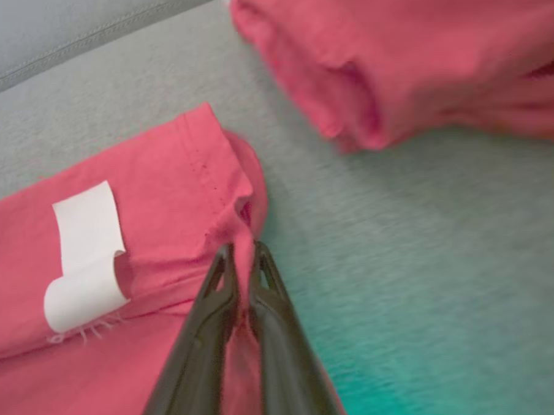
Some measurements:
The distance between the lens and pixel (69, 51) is 0.358 m.
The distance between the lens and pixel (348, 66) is 0.094 m.
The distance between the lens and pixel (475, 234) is 0.111 m.
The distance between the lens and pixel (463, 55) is 0.099 m.
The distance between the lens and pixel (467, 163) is 0.127 m.
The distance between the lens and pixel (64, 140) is 0.166 m.
